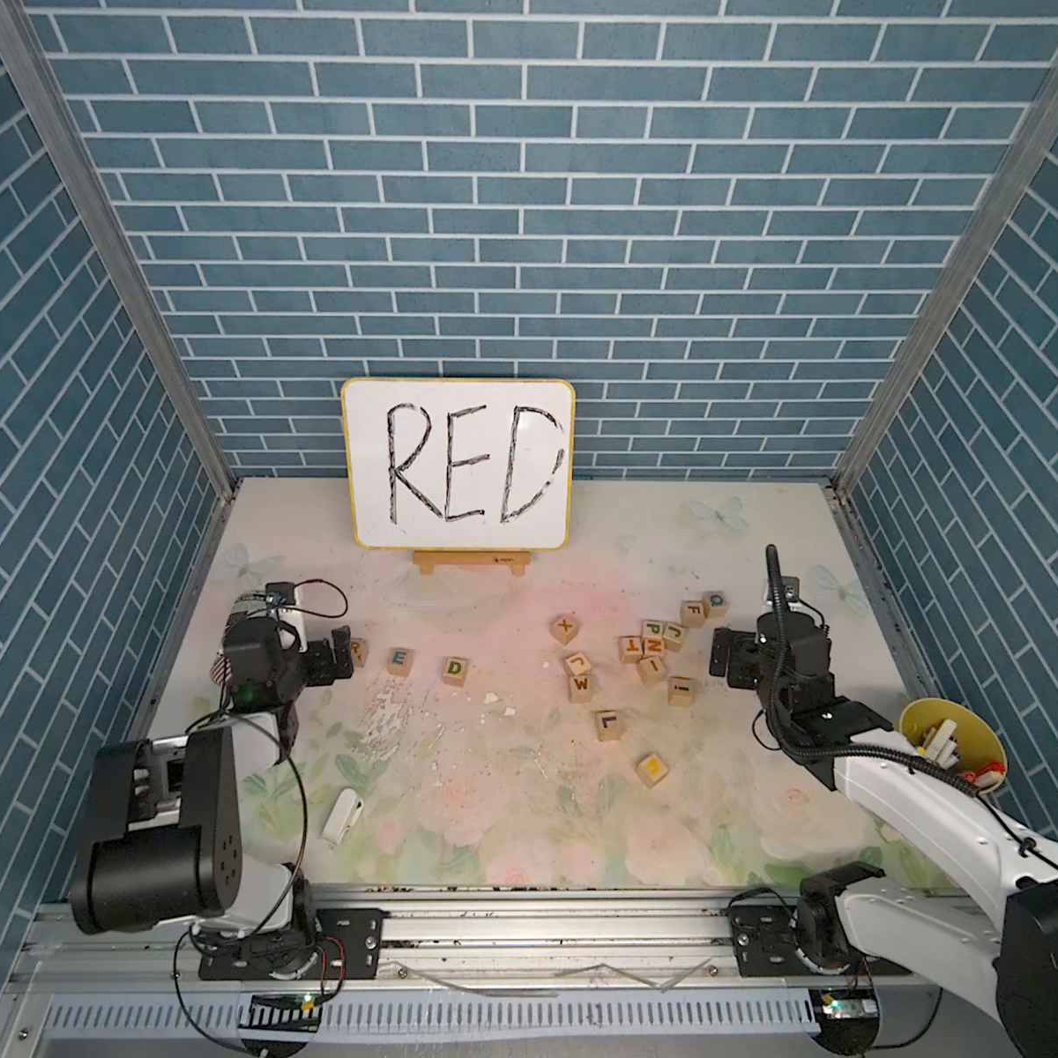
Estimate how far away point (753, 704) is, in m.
0.953
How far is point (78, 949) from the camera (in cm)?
76.1
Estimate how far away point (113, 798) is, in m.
0.458
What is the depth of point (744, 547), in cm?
117.2
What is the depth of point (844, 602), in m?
1.078
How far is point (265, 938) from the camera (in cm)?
63.6
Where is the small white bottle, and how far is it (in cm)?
(348, 804), 81.8 cm
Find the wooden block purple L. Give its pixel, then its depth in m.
(609, 724), 0.901 m
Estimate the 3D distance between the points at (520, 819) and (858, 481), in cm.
89.9
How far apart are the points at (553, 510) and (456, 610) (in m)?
0.226
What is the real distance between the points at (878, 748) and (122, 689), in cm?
97.5
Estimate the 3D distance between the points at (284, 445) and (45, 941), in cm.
79.7
